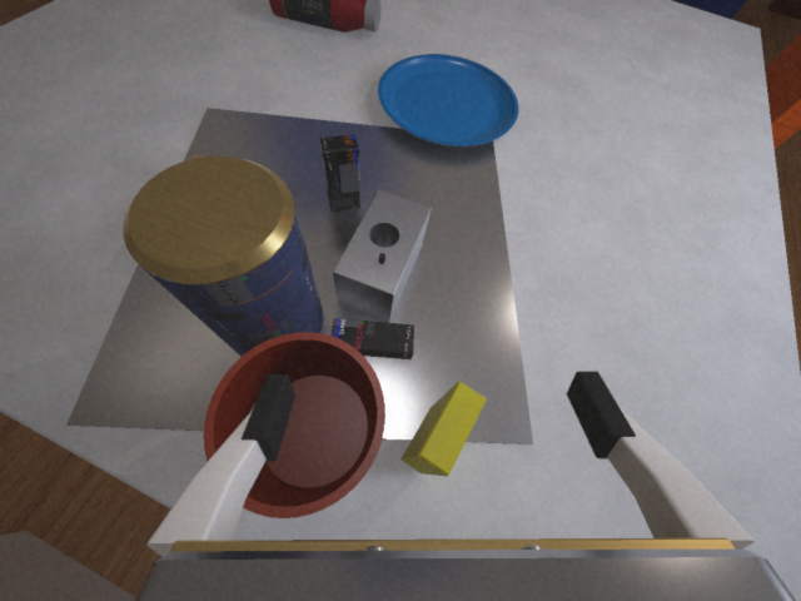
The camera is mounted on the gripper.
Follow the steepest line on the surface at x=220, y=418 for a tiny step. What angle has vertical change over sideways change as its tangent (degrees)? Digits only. 87
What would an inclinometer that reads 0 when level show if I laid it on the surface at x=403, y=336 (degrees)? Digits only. 0
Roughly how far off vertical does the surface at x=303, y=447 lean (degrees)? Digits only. 90
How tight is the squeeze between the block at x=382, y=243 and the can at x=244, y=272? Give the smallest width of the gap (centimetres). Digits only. 1.2
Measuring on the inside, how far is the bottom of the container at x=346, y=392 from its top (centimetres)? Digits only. 5.9
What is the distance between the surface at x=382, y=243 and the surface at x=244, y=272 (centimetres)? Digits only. 13.9
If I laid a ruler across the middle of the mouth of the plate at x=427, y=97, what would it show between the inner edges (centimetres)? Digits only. 14.5
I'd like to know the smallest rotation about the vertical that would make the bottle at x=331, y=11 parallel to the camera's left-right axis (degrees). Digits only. 13
